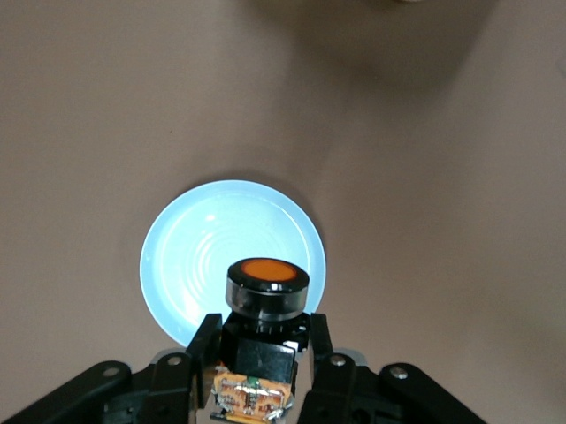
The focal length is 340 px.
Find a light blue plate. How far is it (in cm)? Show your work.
Position in the image: (223, 223)
Opposite edges: (141, 278), (316, 233)
Size in the image = sqrt((316 - 141)^2 + (278 - 233)^2) = 181 px
Actual size: about 18.2 cm
Distance from the camera = focal length * actual size / size in the image = 340 * 18.2 / 181 = 34.2 cm
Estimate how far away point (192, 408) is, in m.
0.090
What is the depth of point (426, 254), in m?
0.383
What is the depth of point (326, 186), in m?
0.363
